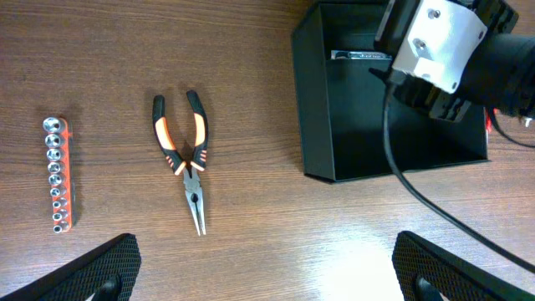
**Question:** In the photo, does the orange-handled pliers at (x=193, y=186) sit to the right or to the left of the fingertips?
[1] right
[2] left
**Answer:** 2

**Question:** To get to the orange-handled pliers at (x=193, y=186), must the socket rail at (x=58, y=174) move right or left in the picture?
[1] right
[2] left
**Answer:** 1

